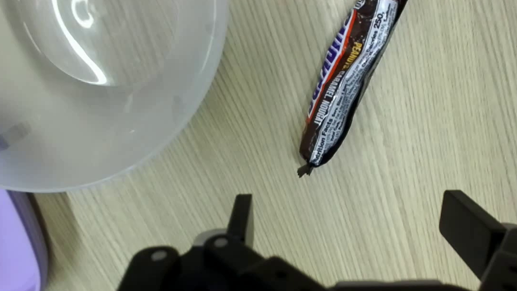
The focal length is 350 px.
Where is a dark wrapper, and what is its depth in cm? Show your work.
Position in the image: (341, 89)
Opposite edges: (320, 71), (364, 91)
Size in the image = sqrt((364 - 320)^2 + (91 - 71)^2) = 48 px
Real size ≈ 3.3 cm
Distance from the camera = focal length * real size / size in the image = 350 * 3.3 / 48 = 24.1 cm
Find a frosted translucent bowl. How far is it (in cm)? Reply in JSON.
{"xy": [129, 155], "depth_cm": 19.3}
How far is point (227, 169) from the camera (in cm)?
27.2
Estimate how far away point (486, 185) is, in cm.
27.8
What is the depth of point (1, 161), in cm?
19.5
